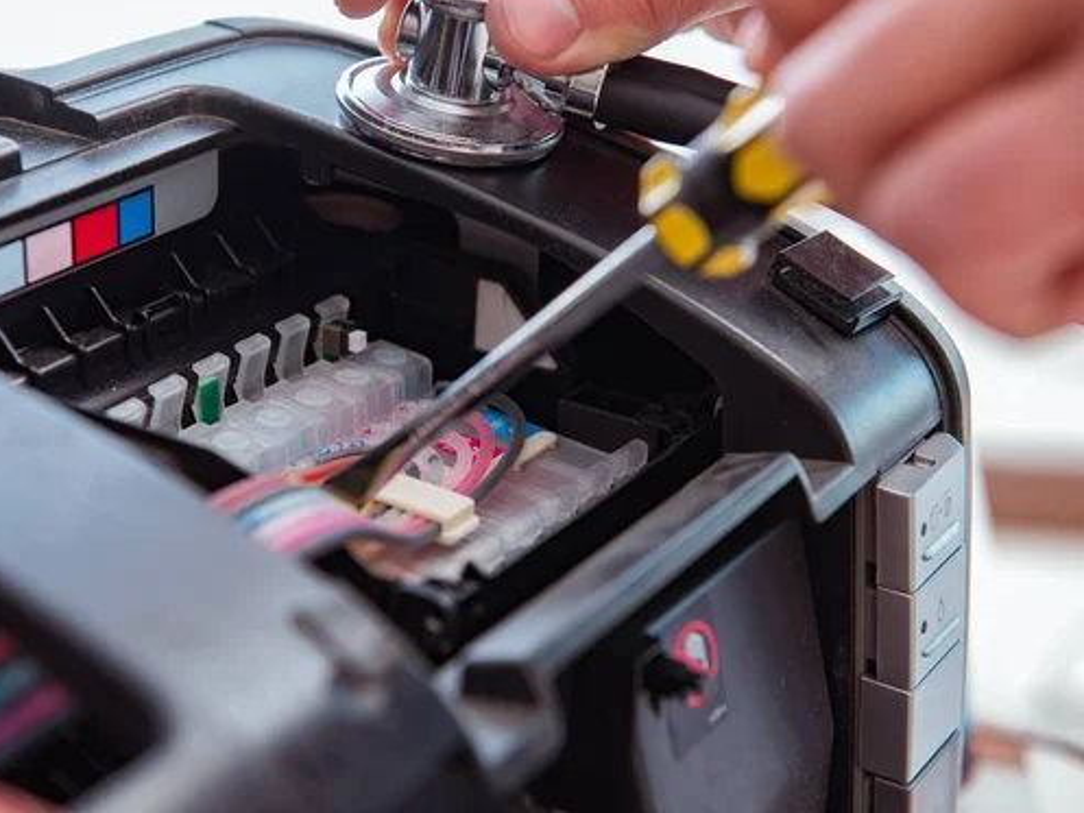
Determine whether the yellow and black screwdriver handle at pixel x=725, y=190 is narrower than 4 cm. Yes
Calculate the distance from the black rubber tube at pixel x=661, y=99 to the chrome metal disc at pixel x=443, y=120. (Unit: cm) 5.0 cm
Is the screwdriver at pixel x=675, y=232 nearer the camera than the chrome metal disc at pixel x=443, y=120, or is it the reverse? The screwdriver
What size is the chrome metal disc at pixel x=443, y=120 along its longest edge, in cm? 4.8 cm
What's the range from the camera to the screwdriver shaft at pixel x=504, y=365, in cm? 48.2 cm
